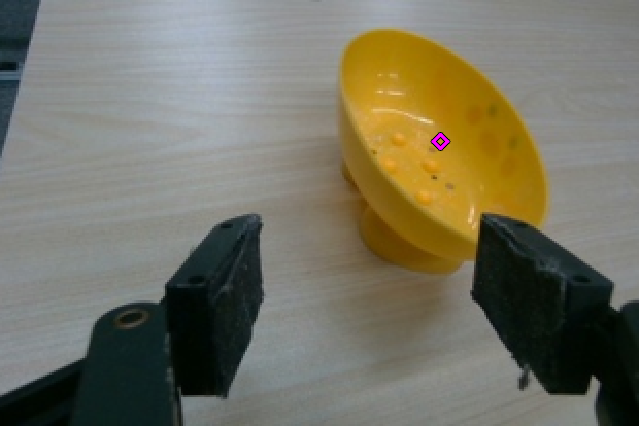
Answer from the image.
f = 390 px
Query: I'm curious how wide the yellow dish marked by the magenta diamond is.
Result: Approximately 3.1 inches.
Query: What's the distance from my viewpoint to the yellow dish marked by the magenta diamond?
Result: Around 7.5 inches.
